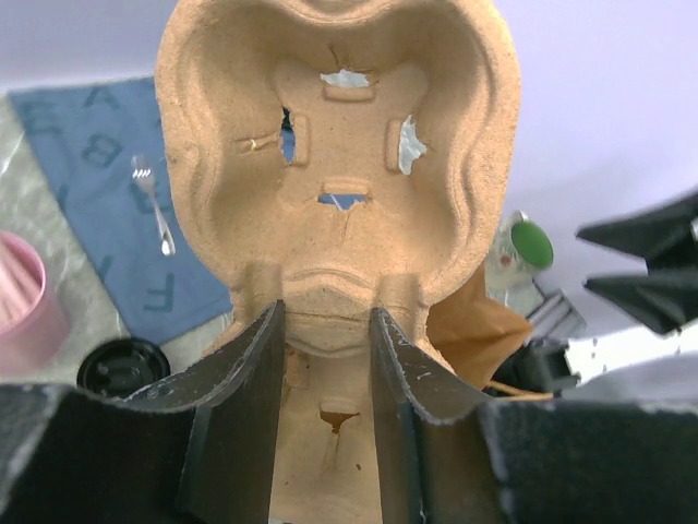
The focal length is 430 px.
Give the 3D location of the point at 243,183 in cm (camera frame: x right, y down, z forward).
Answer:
(-3.5, -2.7, 14.4)

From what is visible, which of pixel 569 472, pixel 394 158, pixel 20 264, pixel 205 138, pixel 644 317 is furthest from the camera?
pixel 20 264

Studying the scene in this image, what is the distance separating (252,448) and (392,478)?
30mm

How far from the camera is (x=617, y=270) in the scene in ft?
2.686

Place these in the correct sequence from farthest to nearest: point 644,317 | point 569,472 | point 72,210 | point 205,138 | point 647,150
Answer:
point 647,150
point 72,210
point 644,317
point 205,138
point 569,472

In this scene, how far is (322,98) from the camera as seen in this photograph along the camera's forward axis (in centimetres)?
14.8

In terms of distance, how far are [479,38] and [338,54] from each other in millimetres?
42

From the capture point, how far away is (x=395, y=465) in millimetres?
80

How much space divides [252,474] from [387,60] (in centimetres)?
12.2

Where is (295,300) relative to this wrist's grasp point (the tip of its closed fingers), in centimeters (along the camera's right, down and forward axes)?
(-1.2, -0.5, -0.2)

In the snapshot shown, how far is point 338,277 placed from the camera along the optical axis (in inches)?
5.67

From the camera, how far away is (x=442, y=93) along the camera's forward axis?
0.430 ft

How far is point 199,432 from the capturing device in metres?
0.059

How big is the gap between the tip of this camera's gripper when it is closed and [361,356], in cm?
2.4

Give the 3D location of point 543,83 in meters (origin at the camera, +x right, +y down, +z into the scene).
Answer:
(0.361, -0.334, 0.780)

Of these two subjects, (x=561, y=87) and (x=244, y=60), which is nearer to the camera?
(x=244, y=60)

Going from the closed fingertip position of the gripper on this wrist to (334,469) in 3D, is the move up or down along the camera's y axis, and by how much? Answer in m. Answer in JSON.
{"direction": "down", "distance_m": 0.069}

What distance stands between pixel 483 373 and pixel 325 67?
13.05 inches

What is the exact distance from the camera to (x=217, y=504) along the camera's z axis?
7.2 centimetres

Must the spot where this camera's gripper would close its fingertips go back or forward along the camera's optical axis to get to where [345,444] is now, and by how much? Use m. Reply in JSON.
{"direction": "forward", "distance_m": 0.026}

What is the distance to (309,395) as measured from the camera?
174 millimetres

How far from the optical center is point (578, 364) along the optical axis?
61.8 cm

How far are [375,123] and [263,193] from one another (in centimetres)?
4.7

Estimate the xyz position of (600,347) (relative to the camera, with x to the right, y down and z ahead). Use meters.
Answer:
(0.368, 0.121, 0.616)

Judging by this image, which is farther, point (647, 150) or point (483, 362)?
point (647, 150)

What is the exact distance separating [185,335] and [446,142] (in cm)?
52.6
